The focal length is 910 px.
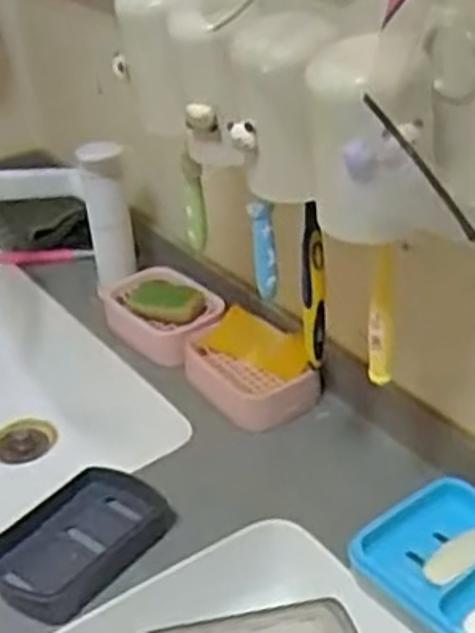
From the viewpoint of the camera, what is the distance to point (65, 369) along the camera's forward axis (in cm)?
107.0

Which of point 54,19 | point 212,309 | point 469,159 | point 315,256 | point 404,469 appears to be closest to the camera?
point 469,159

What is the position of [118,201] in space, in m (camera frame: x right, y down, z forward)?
(-0.124, -0.119, 0.952)

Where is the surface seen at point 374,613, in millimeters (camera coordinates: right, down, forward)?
(100, 217, 663)

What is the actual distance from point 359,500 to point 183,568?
6.32 inches

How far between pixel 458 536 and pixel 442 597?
0.203ft

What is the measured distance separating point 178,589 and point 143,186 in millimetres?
519

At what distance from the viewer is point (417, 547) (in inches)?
26.44

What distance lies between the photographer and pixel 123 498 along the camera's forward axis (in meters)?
0.734

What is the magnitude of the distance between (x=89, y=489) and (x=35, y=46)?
598mm

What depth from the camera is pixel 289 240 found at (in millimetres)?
892

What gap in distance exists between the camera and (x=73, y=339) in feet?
3.519

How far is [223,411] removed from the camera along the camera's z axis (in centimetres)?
83.3

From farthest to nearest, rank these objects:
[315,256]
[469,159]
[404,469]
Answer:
[404,469]
[315,256]
[469,159]

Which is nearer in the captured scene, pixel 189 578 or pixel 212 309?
pixel 189 578

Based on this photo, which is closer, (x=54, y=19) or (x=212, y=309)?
(x=212, y=309)

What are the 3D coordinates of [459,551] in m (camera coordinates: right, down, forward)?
(0.157, 0.166, 0.644)

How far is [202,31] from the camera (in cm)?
55.9

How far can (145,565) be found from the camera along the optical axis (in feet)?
2.271

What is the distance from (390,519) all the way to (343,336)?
203 mm

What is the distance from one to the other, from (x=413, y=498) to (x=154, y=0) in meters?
0.404

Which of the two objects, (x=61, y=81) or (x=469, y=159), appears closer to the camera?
(x=469, y=159)

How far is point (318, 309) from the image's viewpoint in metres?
0.652
